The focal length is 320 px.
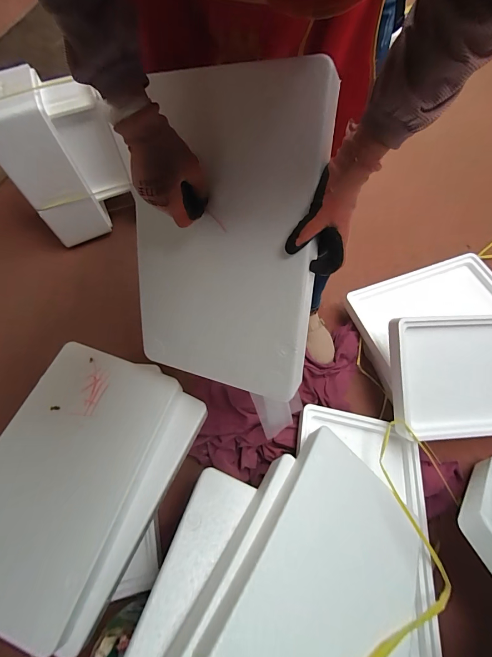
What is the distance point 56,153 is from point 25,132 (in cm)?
8.8

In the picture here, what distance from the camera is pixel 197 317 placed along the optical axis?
1.763 feet

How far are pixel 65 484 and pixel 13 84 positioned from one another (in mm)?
1055

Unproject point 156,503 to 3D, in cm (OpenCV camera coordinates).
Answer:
(-17.8, 34.4, 66.1)

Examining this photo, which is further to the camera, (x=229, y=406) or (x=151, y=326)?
(x=229, y=406)

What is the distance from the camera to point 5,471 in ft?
2.04

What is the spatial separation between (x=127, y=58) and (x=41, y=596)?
79.4 cm

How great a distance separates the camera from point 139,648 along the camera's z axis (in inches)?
19.98

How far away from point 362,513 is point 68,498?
0.57 meters

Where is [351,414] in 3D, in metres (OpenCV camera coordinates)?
(0.281, 0.225, 0.868)

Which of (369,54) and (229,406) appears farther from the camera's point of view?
(229,406)

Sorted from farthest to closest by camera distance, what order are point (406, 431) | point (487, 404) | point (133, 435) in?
point (487, 404)
point (406, 431)
point (133, 435)

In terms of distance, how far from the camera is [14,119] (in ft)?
2.58

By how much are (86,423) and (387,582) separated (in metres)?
0.64

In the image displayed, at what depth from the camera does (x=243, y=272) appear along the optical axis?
47.5 cm

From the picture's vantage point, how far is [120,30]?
300 millimetres

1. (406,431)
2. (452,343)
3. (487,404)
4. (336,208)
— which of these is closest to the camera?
(336,208)

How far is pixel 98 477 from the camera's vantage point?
24.98 inches

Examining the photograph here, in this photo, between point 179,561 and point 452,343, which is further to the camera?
point 452,343

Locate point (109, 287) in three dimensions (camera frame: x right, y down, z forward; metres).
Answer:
(-0.472, -0.147, 1.092)

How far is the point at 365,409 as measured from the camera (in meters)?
0.90

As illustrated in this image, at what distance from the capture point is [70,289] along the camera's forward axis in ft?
3.55

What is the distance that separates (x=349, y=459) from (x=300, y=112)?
68.2 centimetres
